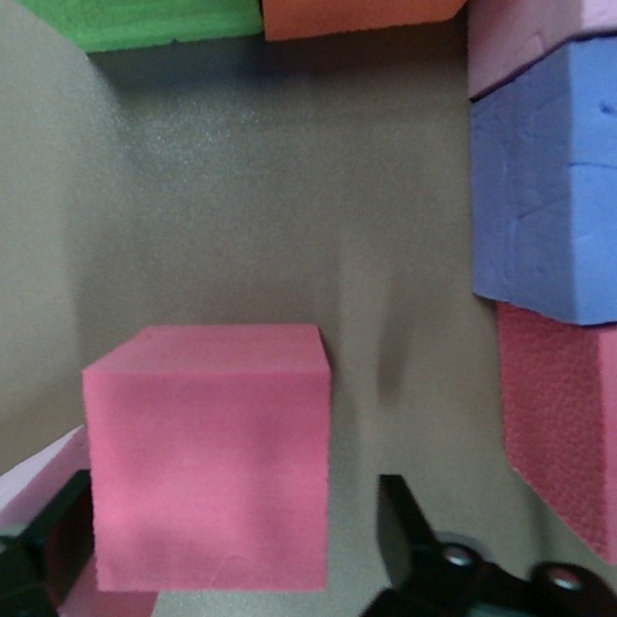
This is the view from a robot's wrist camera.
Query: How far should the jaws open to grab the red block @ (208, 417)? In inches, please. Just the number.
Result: 2.2
